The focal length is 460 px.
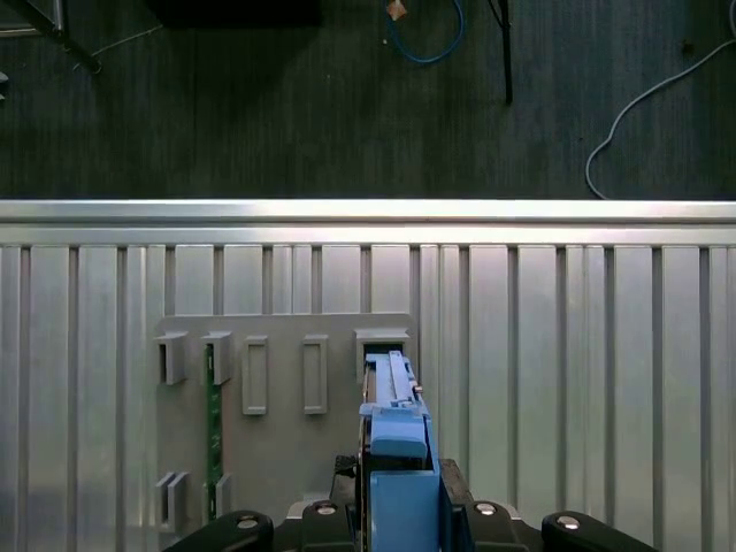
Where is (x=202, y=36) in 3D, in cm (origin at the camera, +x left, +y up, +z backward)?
(43.9, 65.1, -119.8)

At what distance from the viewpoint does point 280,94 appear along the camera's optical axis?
1.196 meters

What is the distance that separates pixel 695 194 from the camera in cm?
121.5

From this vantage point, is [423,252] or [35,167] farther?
[35,167]

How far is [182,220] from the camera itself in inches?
14.49

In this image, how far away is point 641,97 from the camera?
48.06 inches

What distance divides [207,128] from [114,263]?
94.0 cm

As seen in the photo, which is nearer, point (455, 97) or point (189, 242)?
point (189, 242)

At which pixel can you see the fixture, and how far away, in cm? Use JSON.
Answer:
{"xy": [276, 460], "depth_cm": 35.7}

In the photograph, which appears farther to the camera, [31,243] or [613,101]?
[613,101]

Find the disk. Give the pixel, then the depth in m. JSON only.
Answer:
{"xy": [390, 427], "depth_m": 0.145}

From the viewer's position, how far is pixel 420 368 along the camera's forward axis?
0.367 m

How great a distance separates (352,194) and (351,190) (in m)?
0.013

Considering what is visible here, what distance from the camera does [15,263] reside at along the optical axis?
363 mm

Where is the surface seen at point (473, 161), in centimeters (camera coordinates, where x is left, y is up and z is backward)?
(-27.8, 31.7, -120.2)

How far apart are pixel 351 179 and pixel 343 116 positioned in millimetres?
170

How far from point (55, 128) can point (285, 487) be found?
4.143 ft

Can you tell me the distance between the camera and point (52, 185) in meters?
1.187

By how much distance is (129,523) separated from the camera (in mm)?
364
